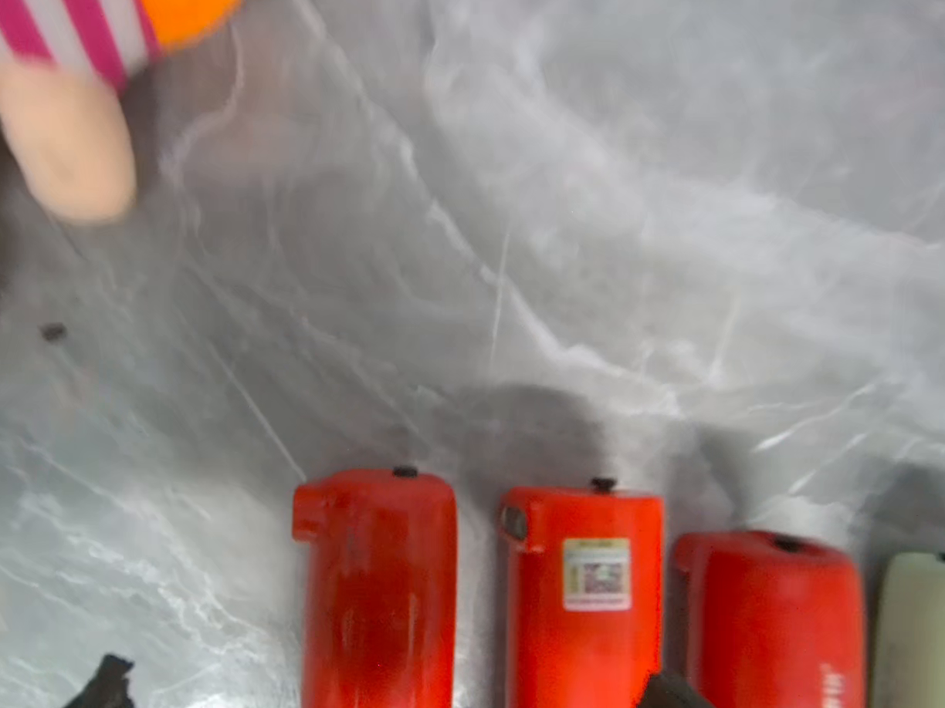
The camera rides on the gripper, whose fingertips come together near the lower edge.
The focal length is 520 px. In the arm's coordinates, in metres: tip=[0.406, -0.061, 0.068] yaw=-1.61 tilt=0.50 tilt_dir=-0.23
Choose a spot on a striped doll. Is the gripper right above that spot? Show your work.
Striped doll: pixel (42, 18)
Going straight down, the gripper lands at: (388, 655)
Gap right in the picture ≈ -0.066 m
Gap up in the picture ≈ 0.119 m
Picture right, in the arm's axes = (cos(yaw), sin(yaw)) = (cos(-1.61), sin(-1.61)) = (-0.039, -0.999)
Picture up, in the arm's axes = (-sin(yaw), cos(yaw)) = (0.999, -0.039)
Move = gap right * picture right + gap up * picture up = -0.066 * (-0.039, -0.999) + 0.119 * (0.999, -0.039) = (0.121, 0.061) m
New position = tip + move = (0.406, -0.061) + (0.121, 0.061) = (0.527, 0.000) m
Length of the move = sqrt(0.121^2 + 0.061^2) = 0.136 m
Lined up (within 0.02 m)? 0.136 >= 0.02, so no
